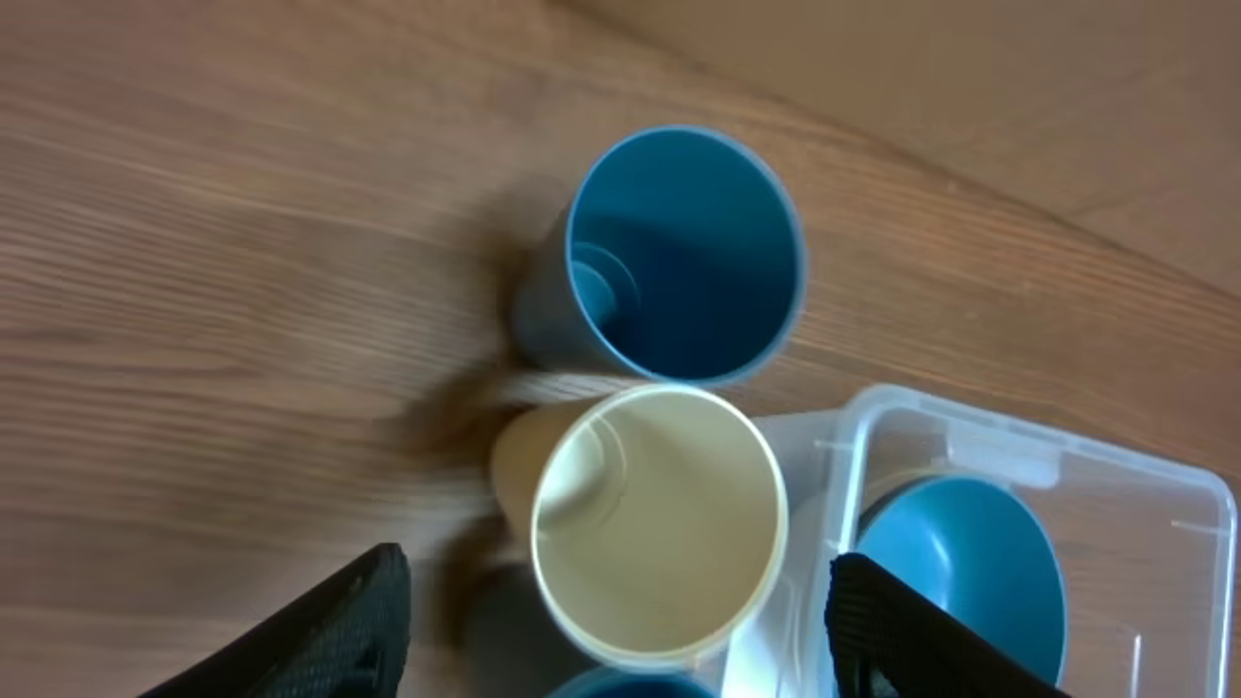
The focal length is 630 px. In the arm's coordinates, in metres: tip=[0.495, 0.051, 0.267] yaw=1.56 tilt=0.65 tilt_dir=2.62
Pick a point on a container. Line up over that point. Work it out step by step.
Container: pixel (1135, 510)
Spot straight below the gripper: (451, 456)
Offset right in the picture ≈ 0.402 m
Offset up in the picture ≈ -0.033 m
Picture right, in the arm's axes = (cos(yaw), sin(yaw)) = (cos(1.56), sin(1.56)) = (0.011, 1.000)
Picture up, in the arm's axes = (-sin(yaw), cos(yaw)) = (-1.000, 0.011)
Move = offset right · picture right + offset up · picture up = 0.402 · (0.011, 1.000) + (-0.033) · (-1.000, 0.011) = (0.037, 0.402) m
Goal = tip + move = (0.495, 0.051) + (0.037, 0.402) = (0.532, 0.453) m
Length of the move = √(0.037² + 0.402²) = 0.404 m
Lined up before moving (within 0.02 m)? 0.404 ≥ 0.02, so no
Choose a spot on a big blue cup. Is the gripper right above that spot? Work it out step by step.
Big blue cup: pixel (662, 291)
Spot straight below the gripper: (451, 456)
Offset right in the picture ≈ 0.101 m
Offset up in the picture ≈ 0.089 m
Picture right, in the arm's axes = (cos(yaw), sin(yaw)) = (cos(1.56), sin(1.56)) = (0.011, 1.000)
Picture up, in the arm's axes = (-sin(yaw), cos(yaw)) = (-1.000, 0.011)
Move = offset right · picture right + offset up · picture up = 0.101 · (0.011, 1.000) + 0.089 · (-1.000, 0.011) = (-0.088, 0.102) m
Goal = tip + move = (0.495, 0.051) + (-0.088, 0.102) = (0.407, 0.153) m
Length of the move = √((-0.088)² + 0.102²) = 0.135 m
Lined up (within 0.02 m)? 0.135 ≥ 0.02, so no
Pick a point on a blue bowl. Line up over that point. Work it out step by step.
Blue bowl: pixel (954, 534)
Spot straight below the gripper: (451, 456)
Offset right in the picture ≈ 0.303 m
Offset up in the picture ≈ -0.050 m
Picture right, in the arm's axes = (cos(yaw), sin(yaw)) = (cos(1.56), sin(1.56)) = (0.011, 1.000)
Picture up, in the arm's axes = (-sin(yaw), cos(yaw)) = (-1.000, 0.011)
Move = offset right · picture right + offset up · picture up = 0.303 · (0.011, 1.000) + (-0.050) · (-1.000, 0.011) = (0.053, 0.302) m
Goal = tip + move = (0.495, 0.051) + (0.053, 0.302) = (0.548, 0.353) m
Length of the move = √(0.053² + 0.302²) = 0.307 m
Lined up before moving (within 0.02 m)? 0.307 ≥ 0.02, so no
